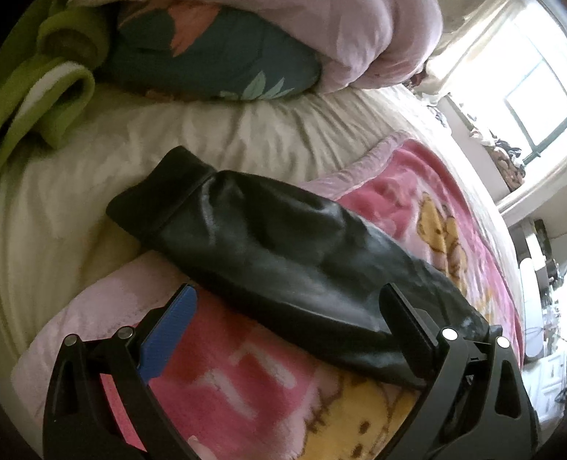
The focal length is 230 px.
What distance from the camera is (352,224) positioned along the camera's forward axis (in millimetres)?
218

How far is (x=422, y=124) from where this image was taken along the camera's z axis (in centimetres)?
79.3

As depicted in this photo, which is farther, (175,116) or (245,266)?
(175,116)

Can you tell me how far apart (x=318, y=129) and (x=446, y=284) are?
31.8 cm

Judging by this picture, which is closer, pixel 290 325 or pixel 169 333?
pixel 169 333

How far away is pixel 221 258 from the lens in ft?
0.496

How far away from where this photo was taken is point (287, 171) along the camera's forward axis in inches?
10.58

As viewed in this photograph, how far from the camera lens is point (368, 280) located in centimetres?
19.5

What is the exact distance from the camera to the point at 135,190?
5.80 inches

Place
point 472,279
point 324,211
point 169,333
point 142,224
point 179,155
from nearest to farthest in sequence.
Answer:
1. point 169,333
2. point 142,224
3. point 179,155
4. point 324,211
5. point 472,279

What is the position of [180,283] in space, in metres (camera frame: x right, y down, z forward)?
(-0.072, 0.038, 0.143)

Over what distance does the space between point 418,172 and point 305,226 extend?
0.374 metres

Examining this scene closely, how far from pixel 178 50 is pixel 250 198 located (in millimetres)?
197

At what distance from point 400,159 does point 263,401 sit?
18.08 inches

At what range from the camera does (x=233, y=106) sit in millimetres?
282

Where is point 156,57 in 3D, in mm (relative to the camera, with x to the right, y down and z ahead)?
(-147, -196, 169)

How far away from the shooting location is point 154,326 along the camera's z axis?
0.071m

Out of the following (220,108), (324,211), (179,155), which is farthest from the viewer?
(220,108)

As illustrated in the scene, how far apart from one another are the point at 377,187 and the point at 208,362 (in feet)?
1.014

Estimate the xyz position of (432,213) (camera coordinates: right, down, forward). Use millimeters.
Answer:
(286, -31, 364)

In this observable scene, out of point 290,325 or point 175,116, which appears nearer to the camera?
point 290,325

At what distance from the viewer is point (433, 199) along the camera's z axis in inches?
15.73

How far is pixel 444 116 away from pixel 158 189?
8.788ft
